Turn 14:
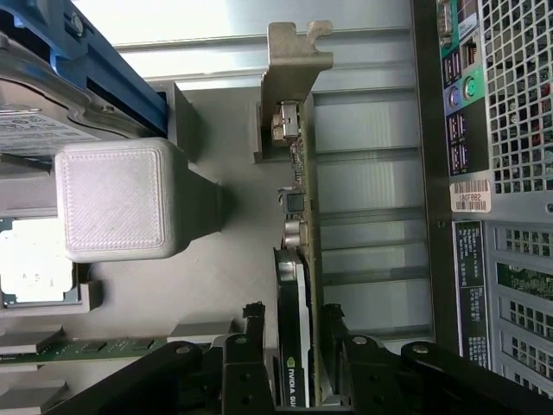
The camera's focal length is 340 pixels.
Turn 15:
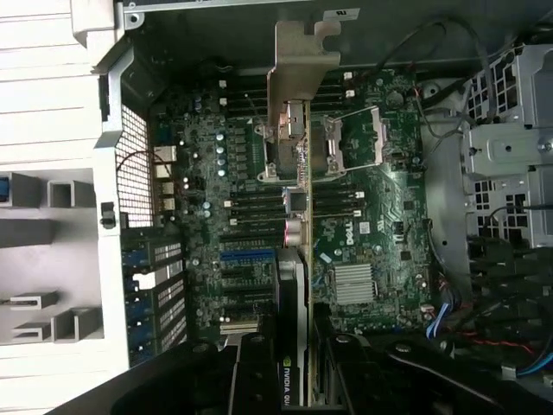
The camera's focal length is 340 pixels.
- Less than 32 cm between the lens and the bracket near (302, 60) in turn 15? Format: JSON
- {"answer": true}
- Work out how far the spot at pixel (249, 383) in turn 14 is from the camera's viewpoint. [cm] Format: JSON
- {"answer_cm": 7.9}
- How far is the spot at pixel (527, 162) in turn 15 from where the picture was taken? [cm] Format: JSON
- {"answer_cm": 31.8}
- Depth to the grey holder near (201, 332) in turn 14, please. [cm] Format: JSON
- {"answer_cm": 20.2}
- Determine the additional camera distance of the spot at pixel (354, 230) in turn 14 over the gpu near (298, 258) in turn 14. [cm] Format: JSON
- {"answer_cm": 7.5}
